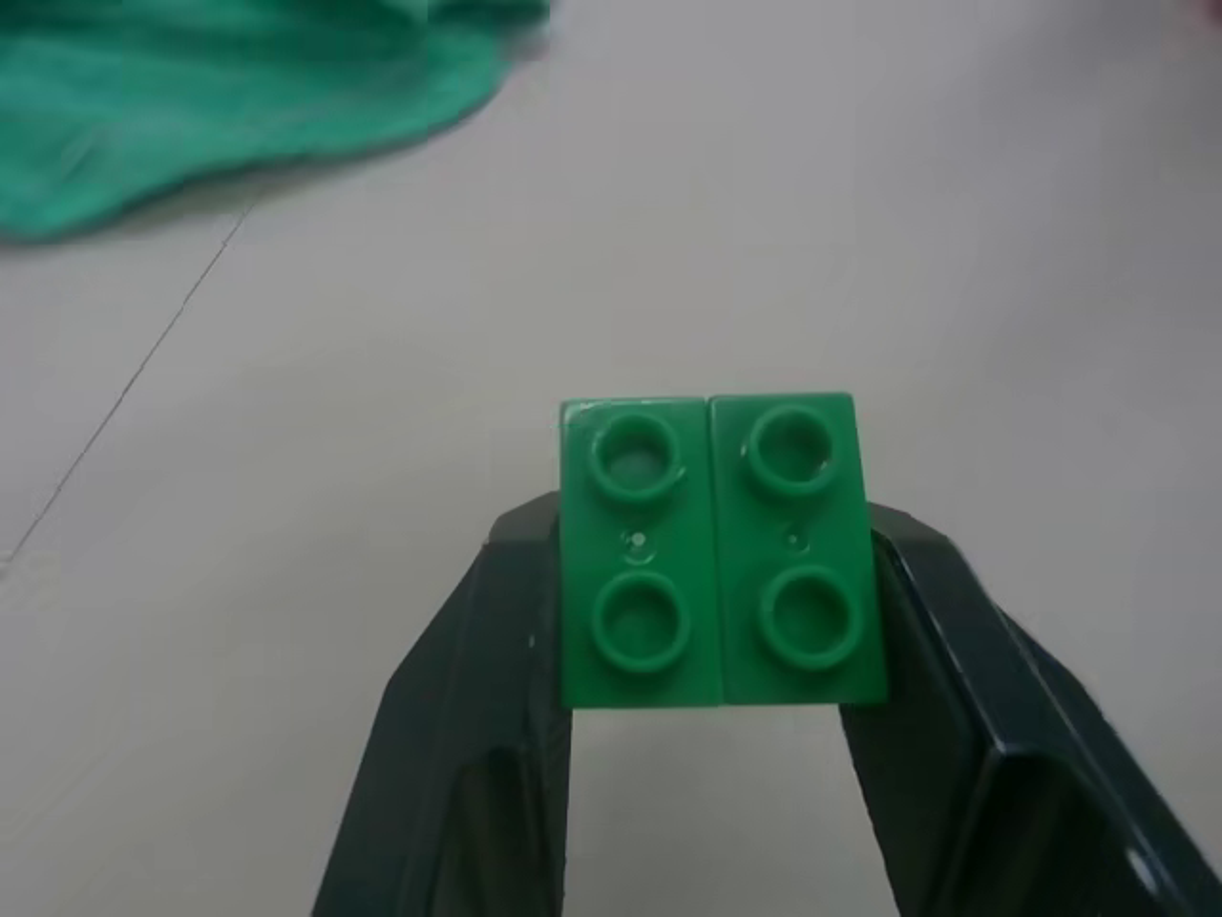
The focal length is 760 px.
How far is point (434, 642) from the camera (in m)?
0.068
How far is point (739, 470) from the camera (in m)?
0.080
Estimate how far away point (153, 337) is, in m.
0.211
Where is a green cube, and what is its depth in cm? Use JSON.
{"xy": [638, 558], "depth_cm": 7.9}
